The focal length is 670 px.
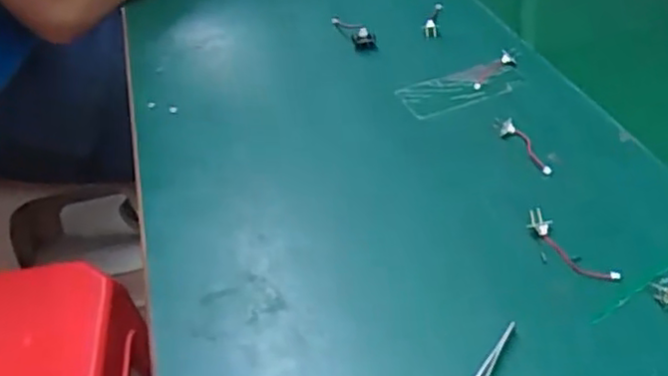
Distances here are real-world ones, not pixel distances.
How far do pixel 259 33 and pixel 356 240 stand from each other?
320 millimetres

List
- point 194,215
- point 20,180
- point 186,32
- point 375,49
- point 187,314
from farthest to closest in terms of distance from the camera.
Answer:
point 20,180 → point 186,32 → point 375,49 → point 194,215 → point 187,314

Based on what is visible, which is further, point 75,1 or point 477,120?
point 75,1

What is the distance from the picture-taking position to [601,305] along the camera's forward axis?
370 millimetres

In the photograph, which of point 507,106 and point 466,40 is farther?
point 466,40

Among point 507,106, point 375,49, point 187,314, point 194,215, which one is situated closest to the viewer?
point 187,314

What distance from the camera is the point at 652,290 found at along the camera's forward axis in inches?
14.63

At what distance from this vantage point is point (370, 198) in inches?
19.23

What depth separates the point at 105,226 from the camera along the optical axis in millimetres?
1558

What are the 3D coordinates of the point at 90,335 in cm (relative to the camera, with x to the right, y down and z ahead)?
(-27.2, 16.3, 76.2)

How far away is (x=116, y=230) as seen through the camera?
1.55m

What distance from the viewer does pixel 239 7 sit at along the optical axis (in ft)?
2.35

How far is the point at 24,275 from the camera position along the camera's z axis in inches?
30.45

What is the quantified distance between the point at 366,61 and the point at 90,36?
0.34 metres

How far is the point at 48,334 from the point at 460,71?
0.53 meters

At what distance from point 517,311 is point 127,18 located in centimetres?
53.8

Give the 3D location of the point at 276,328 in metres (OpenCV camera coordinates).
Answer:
(-0.032, 0.078, 0.380)

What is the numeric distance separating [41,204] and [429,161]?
4.317 feet

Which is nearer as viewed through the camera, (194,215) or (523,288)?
(523,288)

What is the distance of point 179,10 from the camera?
0.72m

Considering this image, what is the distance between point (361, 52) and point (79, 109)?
408 millimetres

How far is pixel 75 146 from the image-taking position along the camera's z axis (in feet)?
2.92

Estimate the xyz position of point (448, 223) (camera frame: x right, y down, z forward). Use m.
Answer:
(0.075, 0.023, 0.441)
